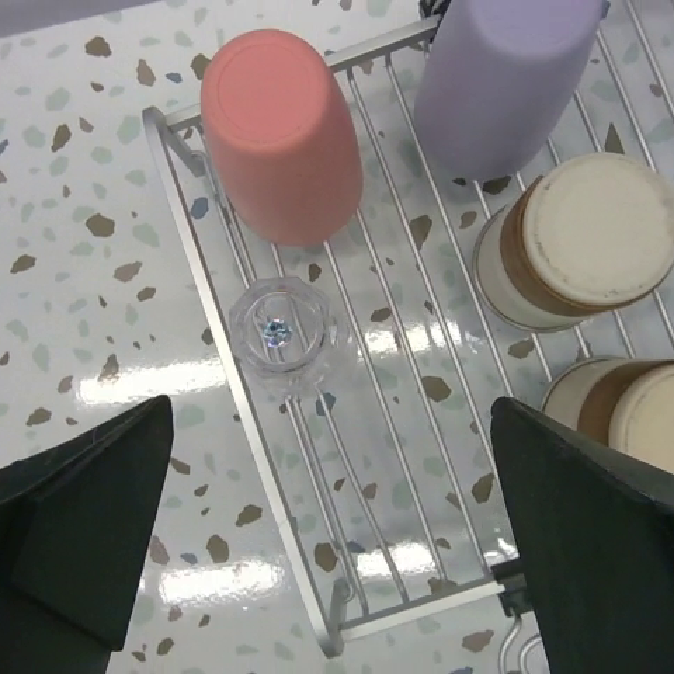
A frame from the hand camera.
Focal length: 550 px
[request] quick depth q: does the dish rack located at (400, 485) need to go farther from the cam or closer to the cam to get to the coral-red cup?
[reply] closer
[request] Imagine someone sliding the dish rack located at (400, 485) over to the coral-red cup. Right or left, in the image?
[reply] left
[request] If the fingers spread to 20 centimetres, is the coral-red cup narrow enough for them?
[reply] Yes.
[request] relative to the dish rack located at (400, 485), is the coral-red cup down or up in the photo
[reply] up
